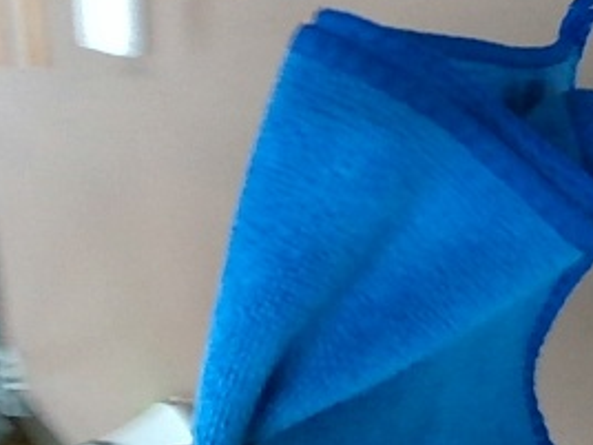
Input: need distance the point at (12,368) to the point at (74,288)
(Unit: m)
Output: About 0.428 meters.
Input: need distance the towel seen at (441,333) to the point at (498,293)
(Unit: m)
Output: About 0.012 meters.
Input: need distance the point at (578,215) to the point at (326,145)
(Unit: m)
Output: About 0.045 meters.
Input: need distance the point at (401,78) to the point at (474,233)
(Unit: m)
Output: About 0.030 meters.
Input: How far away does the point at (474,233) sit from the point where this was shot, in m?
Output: About 0.149 meters.
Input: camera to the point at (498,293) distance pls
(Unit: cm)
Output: About 15.2 centimeters.
